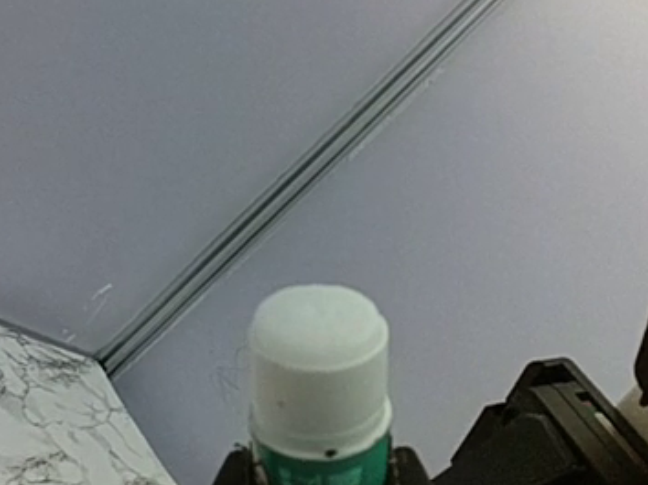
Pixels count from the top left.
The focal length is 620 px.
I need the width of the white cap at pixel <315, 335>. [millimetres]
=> Best guess: 16 millimetres.
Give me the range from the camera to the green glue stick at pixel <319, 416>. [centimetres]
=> Estimated at 7.0 centimetres.
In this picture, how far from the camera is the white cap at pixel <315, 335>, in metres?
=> 0.071 metres or so.
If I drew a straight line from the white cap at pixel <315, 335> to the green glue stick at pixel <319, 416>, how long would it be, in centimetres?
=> Roughly 1.0 centimetres.
